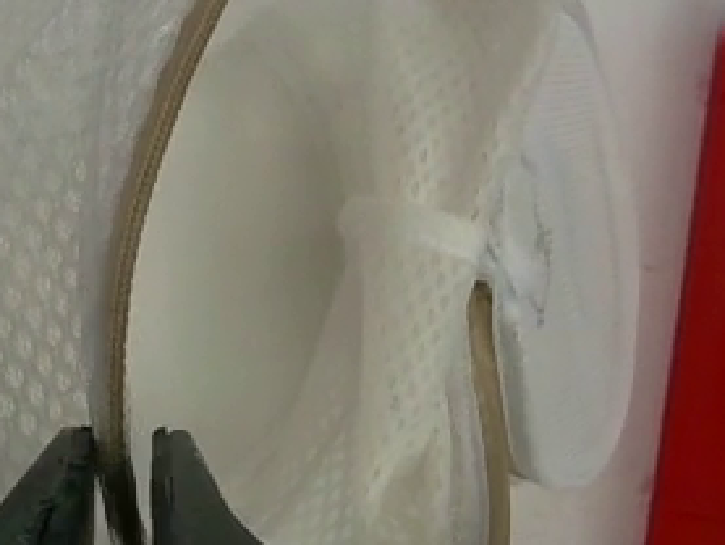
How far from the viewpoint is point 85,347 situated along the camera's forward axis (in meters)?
0.135

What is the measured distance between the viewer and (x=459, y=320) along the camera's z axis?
23.8cm

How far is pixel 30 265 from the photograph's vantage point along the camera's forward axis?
0.140 meters

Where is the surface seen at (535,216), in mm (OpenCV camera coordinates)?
(53, -18, 334)

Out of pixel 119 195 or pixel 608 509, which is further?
pixel 608 509

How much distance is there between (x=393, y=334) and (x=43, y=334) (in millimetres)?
105

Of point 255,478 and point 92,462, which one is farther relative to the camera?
point 255,478

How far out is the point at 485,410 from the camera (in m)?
0.248

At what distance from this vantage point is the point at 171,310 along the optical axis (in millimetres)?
270

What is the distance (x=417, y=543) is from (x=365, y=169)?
0.287 feet

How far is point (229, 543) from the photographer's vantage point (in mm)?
100

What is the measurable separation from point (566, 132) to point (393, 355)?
18.8cm

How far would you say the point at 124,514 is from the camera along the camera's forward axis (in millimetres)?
133

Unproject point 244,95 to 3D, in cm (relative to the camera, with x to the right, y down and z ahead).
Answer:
(-3.4, -5.1, 29.1)

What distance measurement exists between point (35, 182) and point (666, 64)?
35.7 cm

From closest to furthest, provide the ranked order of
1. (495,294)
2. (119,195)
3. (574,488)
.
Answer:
(119,195)
(495,294)
(574,488)

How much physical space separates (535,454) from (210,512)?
0.785 ft

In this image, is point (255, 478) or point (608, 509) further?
point (608, 509)

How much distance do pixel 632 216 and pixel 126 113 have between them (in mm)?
315

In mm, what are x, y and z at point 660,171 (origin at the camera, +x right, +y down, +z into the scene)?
(119, -41, 438)

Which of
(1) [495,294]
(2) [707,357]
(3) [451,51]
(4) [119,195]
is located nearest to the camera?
(4) [119,195]

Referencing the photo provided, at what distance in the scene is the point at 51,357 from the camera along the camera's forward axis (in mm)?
141

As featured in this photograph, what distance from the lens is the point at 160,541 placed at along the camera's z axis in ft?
0.372
